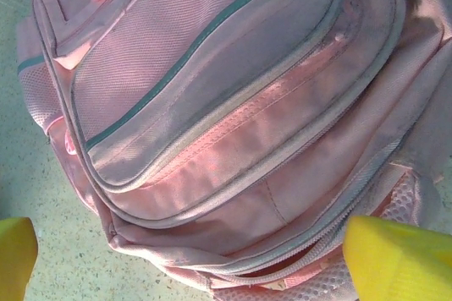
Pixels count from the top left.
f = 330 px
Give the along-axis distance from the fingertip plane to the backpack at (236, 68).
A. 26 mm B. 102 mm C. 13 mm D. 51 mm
B. 102 mm

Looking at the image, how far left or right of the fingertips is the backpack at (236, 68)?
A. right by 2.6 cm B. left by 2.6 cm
A. right by 2.6 cm

